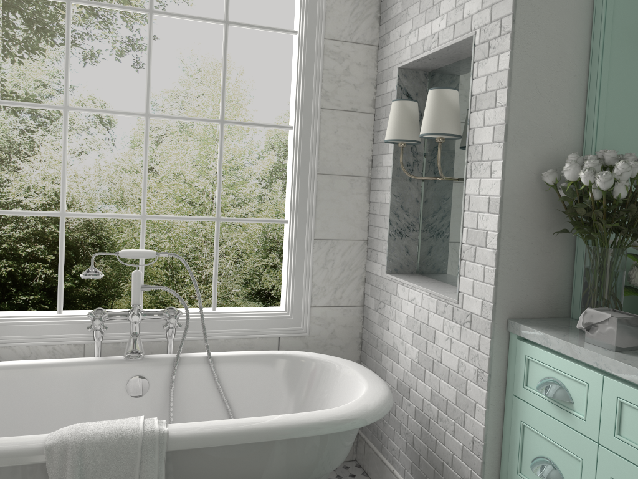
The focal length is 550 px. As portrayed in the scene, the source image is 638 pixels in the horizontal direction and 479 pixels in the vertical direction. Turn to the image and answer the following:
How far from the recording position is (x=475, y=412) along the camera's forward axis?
2.15m

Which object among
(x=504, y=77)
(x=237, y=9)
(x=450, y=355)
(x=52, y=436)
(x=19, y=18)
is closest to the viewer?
(x=52, y=436)

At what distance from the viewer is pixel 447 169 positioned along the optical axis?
9.03 ft

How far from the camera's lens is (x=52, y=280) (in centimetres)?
737

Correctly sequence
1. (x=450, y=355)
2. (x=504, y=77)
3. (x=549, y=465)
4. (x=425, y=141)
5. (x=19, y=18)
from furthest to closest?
(x=19, y=18), (x=425, y=141), (x=450, y=355), (x=504, y=77), (x=549, y=465)

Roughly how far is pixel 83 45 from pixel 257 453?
22.4 ft

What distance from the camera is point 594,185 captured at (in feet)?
5.99

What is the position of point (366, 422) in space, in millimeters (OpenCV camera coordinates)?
(179, 784, 2101)

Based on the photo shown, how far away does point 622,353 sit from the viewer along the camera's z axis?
1.70m

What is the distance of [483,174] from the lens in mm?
2153

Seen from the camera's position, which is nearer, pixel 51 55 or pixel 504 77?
pixel 504 77

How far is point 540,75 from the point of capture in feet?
6.79

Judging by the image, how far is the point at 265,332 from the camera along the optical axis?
305 cm

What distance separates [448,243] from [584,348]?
1.04 meters

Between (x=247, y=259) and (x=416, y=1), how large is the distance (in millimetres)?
5910

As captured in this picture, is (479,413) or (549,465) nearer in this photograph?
(549,465)

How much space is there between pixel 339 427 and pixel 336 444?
153mm

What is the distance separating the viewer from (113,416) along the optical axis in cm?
252

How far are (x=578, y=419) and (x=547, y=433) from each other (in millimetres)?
162

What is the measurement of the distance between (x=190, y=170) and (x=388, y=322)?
18.1 ft

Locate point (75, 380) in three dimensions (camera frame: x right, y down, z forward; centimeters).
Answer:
(-110, 74, 249)

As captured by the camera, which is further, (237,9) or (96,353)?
(237,9)

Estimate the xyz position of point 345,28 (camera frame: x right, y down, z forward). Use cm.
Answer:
(15, -105, 309)
